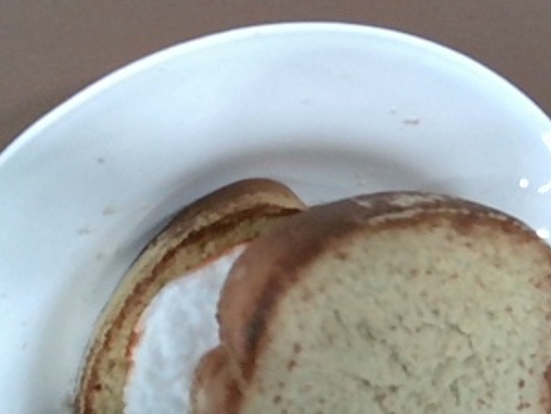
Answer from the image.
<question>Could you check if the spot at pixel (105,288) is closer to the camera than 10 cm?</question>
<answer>nope</answer>
